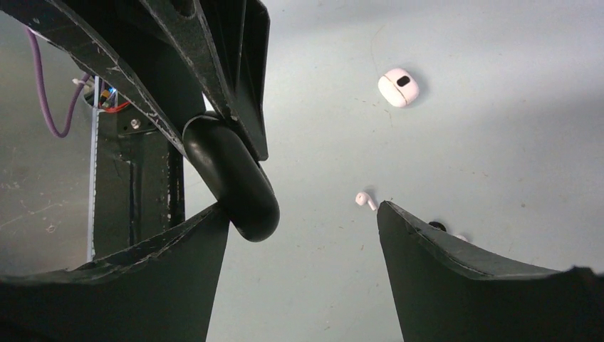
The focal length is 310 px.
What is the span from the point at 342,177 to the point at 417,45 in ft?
0.747

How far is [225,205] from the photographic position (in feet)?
0.446

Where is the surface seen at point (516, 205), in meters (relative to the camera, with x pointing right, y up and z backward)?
(0.273, -0.043, -0.391)

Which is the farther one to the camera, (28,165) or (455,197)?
(28,165)

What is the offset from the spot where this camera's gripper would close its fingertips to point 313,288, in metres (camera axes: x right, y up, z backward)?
(0.013, -0.135, -0.250)

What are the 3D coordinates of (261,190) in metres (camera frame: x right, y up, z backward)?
(-0.019, -0.008, -0.138)

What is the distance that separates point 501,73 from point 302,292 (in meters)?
0.408

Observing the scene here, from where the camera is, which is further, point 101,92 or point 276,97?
point 101,92

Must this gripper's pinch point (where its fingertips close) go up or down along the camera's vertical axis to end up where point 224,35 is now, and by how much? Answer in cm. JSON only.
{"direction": "up", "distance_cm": 7.9}

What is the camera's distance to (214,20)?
5.20 inches

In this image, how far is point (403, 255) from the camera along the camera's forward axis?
0.366 feet

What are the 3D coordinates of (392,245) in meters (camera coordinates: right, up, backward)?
(0.036, -0.030, -0.126)

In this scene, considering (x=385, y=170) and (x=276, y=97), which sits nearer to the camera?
(x=385, y=170)

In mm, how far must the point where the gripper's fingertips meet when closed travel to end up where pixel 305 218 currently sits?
274

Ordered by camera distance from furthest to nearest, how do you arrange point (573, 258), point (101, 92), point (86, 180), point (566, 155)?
point (101, 92), point (86, 180), point (566, 155), point (573, 258)

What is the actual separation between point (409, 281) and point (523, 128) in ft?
1.347

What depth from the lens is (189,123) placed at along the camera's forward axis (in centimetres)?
13.8

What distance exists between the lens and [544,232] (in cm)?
38.0

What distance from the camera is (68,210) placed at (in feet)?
1.509

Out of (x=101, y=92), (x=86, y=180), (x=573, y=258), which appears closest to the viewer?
(x=573, y=258)

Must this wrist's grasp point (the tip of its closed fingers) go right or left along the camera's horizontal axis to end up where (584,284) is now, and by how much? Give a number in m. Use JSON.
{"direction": "right", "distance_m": 0.040}

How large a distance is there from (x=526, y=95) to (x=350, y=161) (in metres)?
0.259

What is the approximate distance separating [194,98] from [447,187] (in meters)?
0.351

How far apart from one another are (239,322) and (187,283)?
351 millimetres

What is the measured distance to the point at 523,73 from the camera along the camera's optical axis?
1.391 feet

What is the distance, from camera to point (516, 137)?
0.408m

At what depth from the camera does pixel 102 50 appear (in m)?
0.121
